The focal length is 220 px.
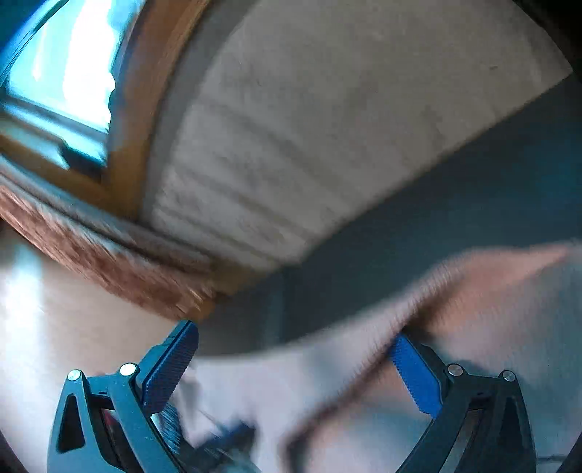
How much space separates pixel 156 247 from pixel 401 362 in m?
0.601

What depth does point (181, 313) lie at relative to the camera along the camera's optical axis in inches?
26.75

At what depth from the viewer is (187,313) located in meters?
0.683

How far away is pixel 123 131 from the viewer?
0.315 metres

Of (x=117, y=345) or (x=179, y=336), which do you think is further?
(x=117, y=345)

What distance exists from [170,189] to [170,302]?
36.5 centimetres

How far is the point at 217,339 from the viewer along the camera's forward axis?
17.63 inches

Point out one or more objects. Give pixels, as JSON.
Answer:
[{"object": "sweater", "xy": [455, 309]}]

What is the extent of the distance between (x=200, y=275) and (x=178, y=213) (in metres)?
0.187

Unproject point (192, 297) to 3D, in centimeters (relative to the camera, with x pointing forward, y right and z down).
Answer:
(60.4, -28.9, 13.4)

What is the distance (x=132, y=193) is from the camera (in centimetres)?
45.0

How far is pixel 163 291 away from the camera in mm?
572

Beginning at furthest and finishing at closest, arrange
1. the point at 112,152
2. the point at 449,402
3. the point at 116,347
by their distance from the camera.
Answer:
the point at 116,347 > the point at 112,152 > the point at 449,402

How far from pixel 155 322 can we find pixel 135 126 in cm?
147.3

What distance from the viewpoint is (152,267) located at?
492 mm

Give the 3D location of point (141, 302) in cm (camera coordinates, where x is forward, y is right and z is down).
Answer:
(62.7, -51.4, 17.3)

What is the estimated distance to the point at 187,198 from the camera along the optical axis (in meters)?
0.478

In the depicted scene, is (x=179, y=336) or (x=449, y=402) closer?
(x=449, y=402)
